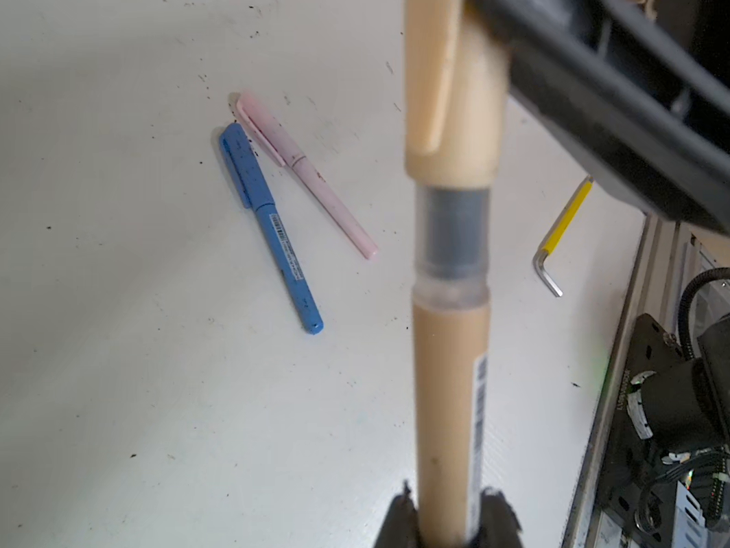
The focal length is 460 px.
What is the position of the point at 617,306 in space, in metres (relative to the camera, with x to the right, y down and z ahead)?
(0.253, 0.031, 0.420)

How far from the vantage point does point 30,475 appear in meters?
0.216

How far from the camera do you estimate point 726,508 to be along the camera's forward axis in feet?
1.184

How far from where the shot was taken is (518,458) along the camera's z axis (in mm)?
306

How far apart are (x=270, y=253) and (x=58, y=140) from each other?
120 mm

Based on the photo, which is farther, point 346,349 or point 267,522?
point 346,349

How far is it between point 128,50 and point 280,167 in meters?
0.111

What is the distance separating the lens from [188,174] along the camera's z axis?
29.8cm

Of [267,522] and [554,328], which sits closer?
[267,522]

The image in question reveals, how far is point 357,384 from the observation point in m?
0.285

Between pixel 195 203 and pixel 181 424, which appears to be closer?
pixel 181 424

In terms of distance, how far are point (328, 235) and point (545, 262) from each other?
0.676 feet

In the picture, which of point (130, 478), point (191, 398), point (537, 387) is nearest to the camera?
point (130, 478)

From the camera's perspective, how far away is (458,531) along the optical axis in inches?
2.92

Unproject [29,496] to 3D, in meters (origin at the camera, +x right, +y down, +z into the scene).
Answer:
(-0.130, 0.082, 0.213)

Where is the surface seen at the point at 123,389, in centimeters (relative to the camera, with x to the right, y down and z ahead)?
(-10.9, 5.0, 24.0)

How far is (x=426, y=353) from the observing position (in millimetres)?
64

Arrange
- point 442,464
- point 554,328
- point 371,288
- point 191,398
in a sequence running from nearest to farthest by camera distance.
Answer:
point 442,464 → point 191,398 → point 371,288 → point 554,328

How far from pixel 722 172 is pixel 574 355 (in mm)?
351

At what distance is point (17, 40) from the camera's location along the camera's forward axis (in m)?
0.292

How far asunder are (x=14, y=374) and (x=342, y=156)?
8.68 inches

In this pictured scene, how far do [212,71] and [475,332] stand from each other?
0.331 m

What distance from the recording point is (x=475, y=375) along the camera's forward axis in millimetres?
64
